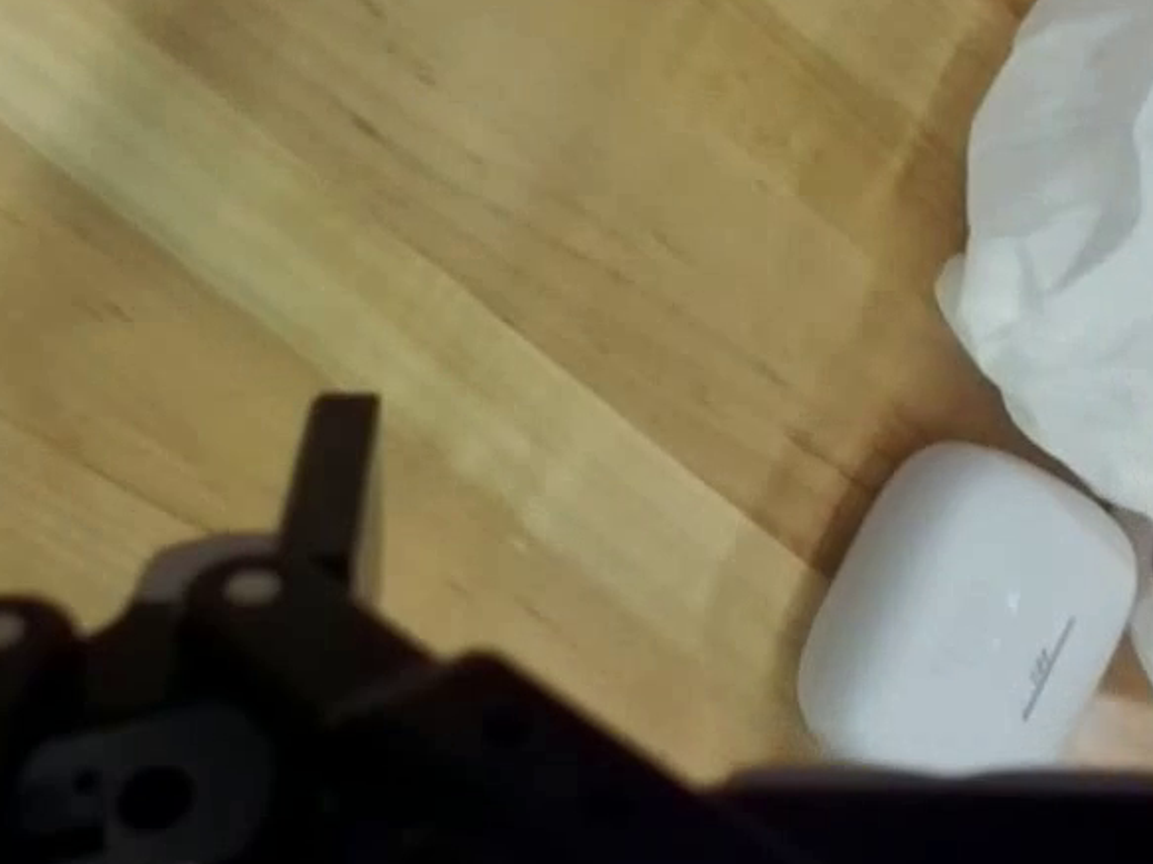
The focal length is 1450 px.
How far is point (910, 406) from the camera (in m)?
0.277
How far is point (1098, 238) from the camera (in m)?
0.236
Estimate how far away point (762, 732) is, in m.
0.272
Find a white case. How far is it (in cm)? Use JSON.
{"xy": [960, 621], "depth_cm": 24.9}
